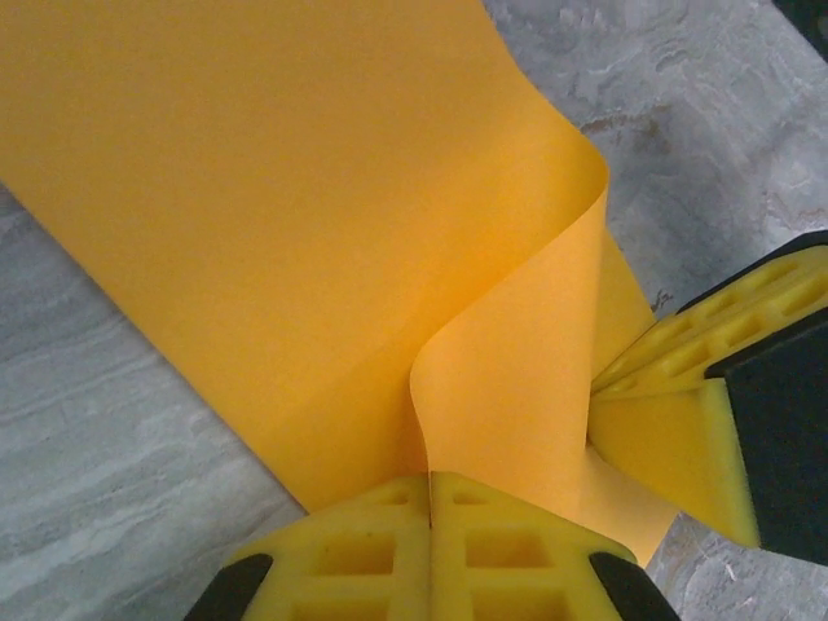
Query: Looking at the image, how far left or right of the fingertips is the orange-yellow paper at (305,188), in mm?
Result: 22 millimeters to the left
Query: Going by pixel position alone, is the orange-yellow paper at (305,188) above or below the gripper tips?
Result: above
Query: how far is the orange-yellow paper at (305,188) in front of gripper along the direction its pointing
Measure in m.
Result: 0.024 meters
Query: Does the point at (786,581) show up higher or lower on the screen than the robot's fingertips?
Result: lower
